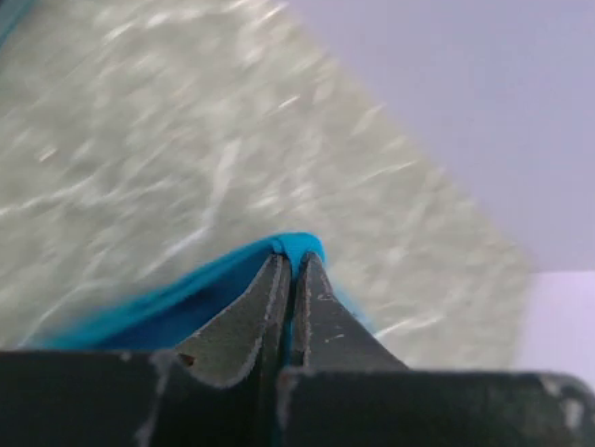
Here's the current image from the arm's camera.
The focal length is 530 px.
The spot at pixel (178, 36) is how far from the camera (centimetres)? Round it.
48 cm
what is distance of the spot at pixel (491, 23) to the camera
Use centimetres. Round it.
50 cm
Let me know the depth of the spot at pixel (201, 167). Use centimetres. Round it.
49 cm
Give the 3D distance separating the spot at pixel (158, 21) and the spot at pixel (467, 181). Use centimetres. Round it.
49 cm
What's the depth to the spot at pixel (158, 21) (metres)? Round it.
0.46 m
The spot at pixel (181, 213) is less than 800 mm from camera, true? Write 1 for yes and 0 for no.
1
